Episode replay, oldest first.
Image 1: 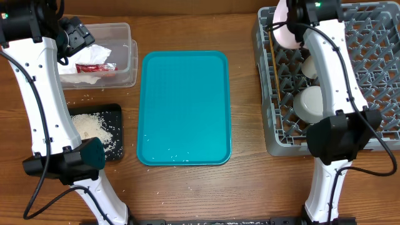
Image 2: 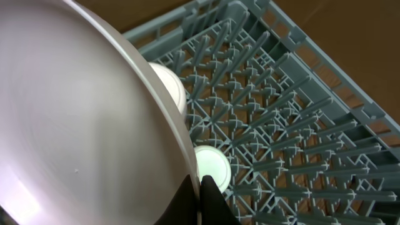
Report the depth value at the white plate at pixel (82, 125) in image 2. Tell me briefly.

13.5 centimetres, roughly.

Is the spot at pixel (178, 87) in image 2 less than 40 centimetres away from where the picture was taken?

yes

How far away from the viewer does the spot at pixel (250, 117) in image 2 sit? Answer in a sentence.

That's 37.5 centimetres.

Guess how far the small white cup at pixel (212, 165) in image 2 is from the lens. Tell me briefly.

22.7 centimetres or so.

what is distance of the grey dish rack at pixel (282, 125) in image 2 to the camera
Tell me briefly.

Approximately 38.5 centimetres.

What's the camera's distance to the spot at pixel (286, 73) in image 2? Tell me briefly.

Close to 42.1 centimetres.

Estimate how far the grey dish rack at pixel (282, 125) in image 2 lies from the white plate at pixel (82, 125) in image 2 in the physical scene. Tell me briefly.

About 34.6 centimetres, straight-line.

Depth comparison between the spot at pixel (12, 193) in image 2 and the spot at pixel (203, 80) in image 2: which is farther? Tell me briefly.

The spot at pixel (203, 80) in image 2.

